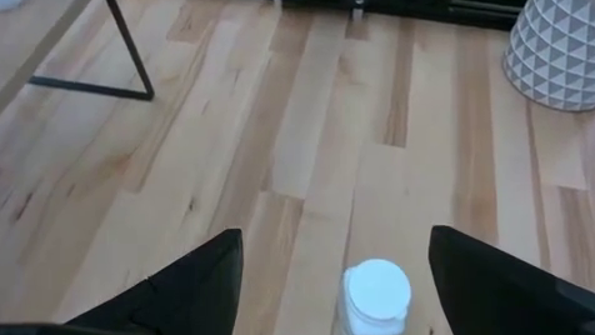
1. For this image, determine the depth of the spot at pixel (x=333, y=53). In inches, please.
19.8 in from the camera.
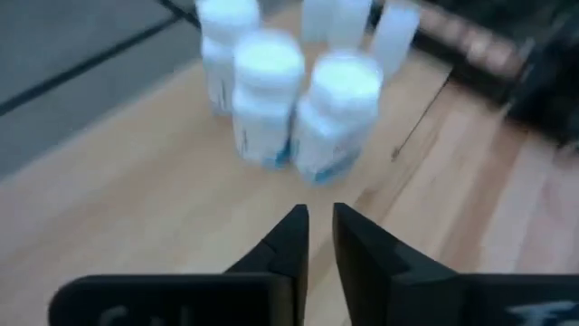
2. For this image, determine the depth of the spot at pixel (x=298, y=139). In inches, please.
7.6 in from the camera.
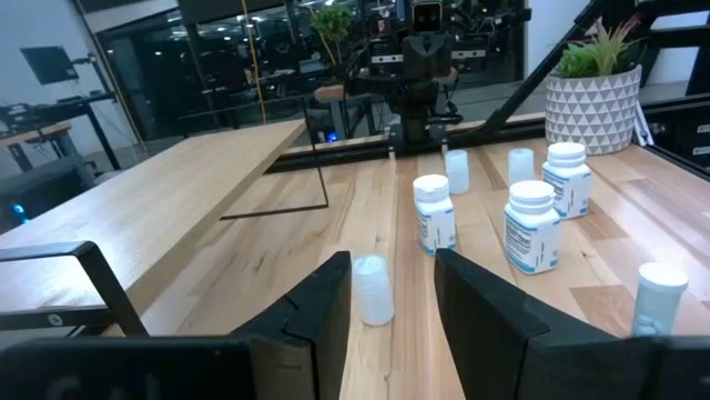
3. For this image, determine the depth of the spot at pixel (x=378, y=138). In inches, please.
34.1 in from the camera.
